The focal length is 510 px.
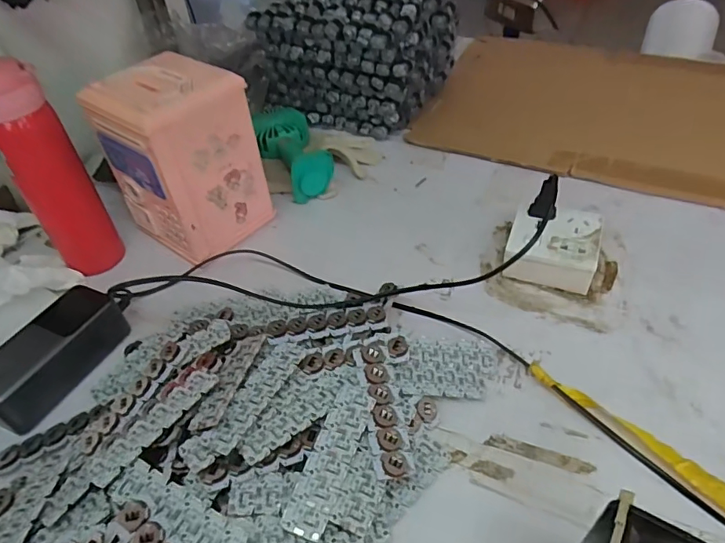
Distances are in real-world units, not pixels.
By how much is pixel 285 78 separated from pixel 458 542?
683mm

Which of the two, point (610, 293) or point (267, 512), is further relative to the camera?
point (610, 293)

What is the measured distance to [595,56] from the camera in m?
0.94

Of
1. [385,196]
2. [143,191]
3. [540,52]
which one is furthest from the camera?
[540,52]

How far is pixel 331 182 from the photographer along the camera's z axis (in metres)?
0.68

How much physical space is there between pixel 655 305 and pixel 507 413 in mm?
201

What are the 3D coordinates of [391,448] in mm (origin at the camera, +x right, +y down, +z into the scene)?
(21, 130, 373)

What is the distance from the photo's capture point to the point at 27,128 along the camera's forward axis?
48.2 centimetres

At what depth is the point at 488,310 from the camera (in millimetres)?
510

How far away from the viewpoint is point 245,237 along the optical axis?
1.987ft

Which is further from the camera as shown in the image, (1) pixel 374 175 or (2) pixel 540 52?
(2) pixel 540 52

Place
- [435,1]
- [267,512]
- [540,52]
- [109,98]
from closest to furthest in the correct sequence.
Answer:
[267,512]
[109,98]
[435,1]
[540,52]

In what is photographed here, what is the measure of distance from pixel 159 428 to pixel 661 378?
0.42m

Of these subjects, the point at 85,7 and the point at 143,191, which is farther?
the point at 85,7

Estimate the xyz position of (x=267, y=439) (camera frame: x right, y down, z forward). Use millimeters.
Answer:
(-70, 124, 376)

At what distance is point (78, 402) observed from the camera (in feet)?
1.49

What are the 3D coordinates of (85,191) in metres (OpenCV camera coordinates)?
(-0.299, -0.087, 0.550)

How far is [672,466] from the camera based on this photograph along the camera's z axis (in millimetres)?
370

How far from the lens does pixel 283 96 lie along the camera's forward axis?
2.727ft

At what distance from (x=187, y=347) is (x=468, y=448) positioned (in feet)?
0.83

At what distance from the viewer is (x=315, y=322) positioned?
0.46m

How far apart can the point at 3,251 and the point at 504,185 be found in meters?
0.63

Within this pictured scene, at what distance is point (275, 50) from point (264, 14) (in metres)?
0.05
